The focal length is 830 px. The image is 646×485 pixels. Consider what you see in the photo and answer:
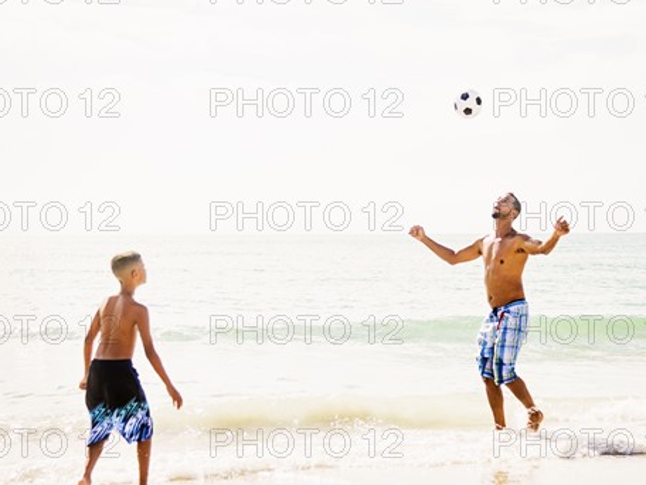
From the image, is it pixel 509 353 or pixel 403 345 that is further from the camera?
pixel 403 345

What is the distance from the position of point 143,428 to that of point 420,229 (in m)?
3.11

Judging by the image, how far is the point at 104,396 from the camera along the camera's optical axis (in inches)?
213

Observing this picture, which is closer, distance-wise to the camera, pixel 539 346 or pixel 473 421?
pixel 473 421

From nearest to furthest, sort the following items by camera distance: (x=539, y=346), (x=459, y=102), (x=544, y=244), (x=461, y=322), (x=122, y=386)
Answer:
1. (x=122, y=386)
2. (x=544, y=244)
3. (x=459, y=102)
4. (x=539, y=346)
5. (x=461, y=322)

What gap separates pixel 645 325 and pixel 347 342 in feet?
22.6

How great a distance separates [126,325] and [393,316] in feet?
46.9

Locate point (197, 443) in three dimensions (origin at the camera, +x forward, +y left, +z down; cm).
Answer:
(770, 116, 185)

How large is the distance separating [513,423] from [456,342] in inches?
304

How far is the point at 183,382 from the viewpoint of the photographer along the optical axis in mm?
11357

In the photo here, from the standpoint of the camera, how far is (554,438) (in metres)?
6.99

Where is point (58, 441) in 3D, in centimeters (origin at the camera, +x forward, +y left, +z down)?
(777, 245, 184)

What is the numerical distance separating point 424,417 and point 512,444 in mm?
2055

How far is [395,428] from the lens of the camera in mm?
8237

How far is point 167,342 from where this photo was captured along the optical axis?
15.6 m

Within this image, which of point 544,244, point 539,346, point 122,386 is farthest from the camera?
point 539,346

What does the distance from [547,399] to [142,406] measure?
594cm

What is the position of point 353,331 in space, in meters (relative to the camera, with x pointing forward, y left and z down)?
(17.45, -0.64, 1.86)

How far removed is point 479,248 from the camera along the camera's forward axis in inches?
288

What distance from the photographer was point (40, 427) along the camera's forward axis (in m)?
8.23

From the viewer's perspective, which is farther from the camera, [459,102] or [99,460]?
[459,102]

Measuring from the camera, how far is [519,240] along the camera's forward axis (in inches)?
275

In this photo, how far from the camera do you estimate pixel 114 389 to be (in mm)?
5425
